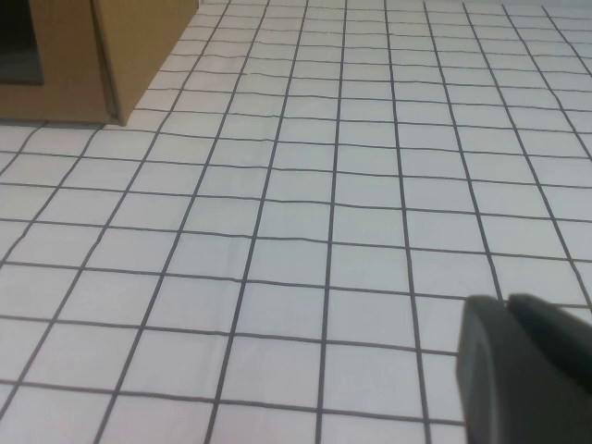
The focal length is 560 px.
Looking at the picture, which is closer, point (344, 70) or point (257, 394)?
point (257, 394)

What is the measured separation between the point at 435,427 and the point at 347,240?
130 mm

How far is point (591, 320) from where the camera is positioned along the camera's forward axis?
0.984 feet

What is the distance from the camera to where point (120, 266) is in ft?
1.078

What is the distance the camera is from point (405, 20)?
645 mm

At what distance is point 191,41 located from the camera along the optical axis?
0.595 meters

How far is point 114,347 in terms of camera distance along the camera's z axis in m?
0.283

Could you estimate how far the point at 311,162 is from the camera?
415mm

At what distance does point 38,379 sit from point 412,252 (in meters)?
0.214

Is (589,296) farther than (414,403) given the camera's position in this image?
Yes

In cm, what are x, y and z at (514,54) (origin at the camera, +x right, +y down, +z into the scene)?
(22.9, -17.7, 57.1)

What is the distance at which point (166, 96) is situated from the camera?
1.628ft

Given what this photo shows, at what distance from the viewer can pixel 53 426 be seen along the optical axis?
25.0 centimetres

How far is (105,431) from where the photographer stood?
0.814 feet

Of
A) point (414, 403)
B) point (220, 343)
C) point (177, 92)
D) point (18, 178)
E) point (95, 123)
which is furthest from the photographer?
point (177, 92)

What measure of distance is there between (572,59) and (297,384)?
473mm

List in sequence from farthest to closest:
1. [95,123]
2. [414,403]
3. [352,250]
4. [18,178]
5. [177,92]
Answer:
[177,92] > [95,123] > [18,178] > [352,250] > [414,403]

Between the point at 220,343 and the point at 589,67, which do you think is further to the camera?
the point at 589,67

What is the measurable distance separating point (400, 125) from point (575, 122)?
143 millimetres

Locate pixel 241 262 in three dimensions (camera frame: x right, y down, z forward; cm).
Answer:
(-2.8, 2.0, 33.2)

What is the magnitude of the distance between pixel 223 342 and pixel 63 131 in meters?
0.256

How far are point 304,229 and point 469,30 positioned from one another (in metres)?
0.394

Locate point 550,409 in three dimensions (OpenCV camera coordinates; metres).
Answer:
(0.030, 0.021, 0.065)
